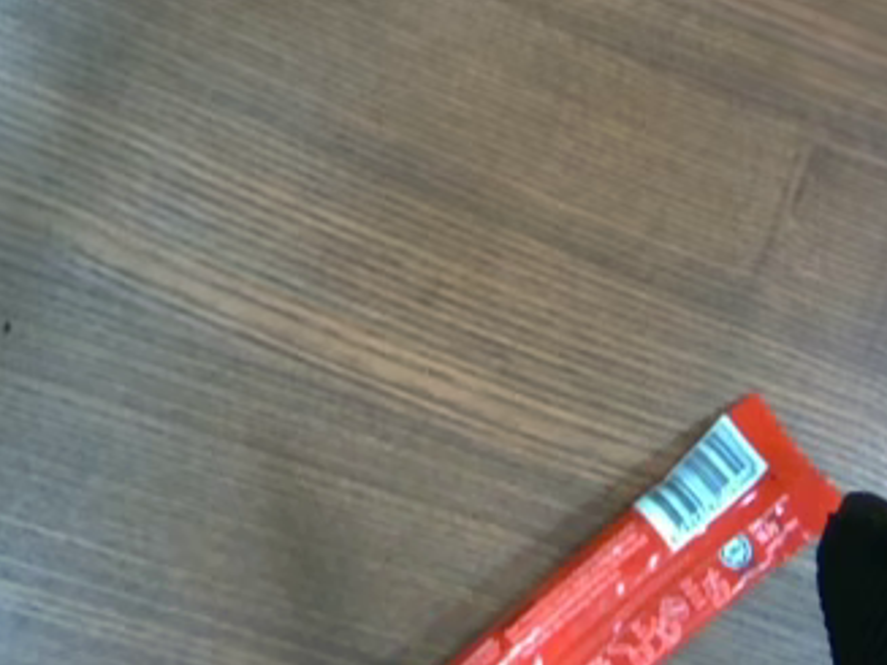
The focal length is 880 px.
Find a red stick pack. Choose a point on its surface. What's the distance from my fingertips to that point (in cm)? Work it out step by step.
Where the fingertips would meet: pixel (381, 545), depth ≈ 9.5 cm
Red stick pack: pixel (744, 503), depth ≈ 21.1 cm
Ahead = object depth - fingertip depth = 21.1 - 9.5 = 11.6 cm
Right of the fingertips ≈ 8.6 cm
Down from the fingertips ≈ 3.1 cm
Distance = √(ahead² + right² + down²) = √(11.6² + 8.6² + 3.1²) = 14.8 cm
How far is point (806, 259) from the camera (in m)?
0.225
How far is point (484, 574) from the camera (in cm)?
21.2
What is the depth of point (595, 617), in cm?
20.2
